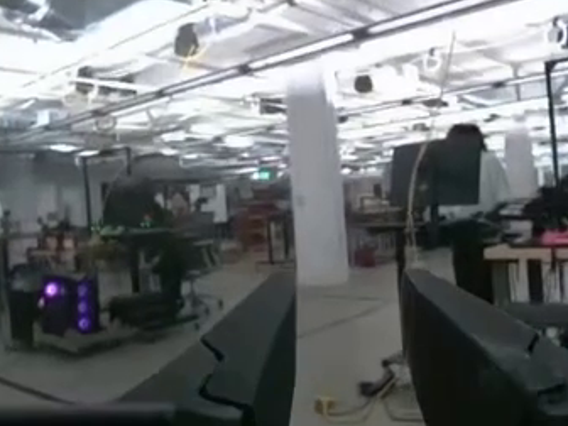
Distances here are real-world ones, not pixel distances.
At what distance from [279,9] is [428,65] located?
64.73 inches

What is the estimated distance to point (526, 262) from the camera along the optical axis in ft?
8.88

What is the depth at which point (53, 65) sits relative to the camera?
5.62 metres

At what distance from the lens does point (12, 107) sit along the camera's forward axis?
19.047ft

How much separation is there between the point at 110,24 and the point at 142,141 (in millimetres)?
1413

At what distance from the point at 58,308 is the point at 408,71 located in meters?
3.89

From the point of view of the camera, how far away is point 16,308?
477.2 centimetres

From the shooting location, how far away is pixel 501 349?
0.07 metres

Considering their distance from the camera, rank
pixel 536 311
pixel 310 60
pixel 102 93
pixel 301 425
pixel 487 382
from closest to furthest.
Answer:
1. pixel 487 382
2. pixel 536 311
3. pixel 301 425
4. pixel 310 60
5. pixel 102 93

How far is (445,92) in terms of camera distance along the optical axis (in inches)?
207.49

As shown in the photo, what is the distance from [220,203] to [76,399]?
118.96 inches

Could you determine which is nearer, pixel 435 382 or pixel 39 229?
pixel 435 382

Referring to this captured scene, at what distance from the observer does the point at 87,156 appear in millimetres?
5872

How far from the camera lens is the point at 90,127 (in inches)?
234.13

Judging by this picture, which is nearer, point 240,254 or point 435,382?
point 435,382

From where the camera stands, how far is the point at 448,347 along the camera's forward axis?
8.0 centimetres

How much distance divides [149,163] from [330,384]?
3505mm

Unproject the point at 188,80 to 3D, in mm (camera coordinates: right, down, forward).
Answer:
(-1028, -1433, 5893)

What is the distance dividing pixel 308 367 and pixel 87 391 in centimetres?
143.8

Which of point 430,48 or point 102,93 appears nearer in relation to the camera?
point 430,48

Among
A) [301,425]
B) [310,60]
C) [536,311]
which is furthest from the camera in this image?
[310,60]

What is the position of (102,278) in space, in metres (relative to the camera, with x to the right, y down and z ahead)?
(-1.582, 0.562, 4.838)

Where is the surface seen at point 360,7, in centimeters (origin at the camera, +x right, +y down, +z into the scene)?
(65.9, -176.5, 463.5)
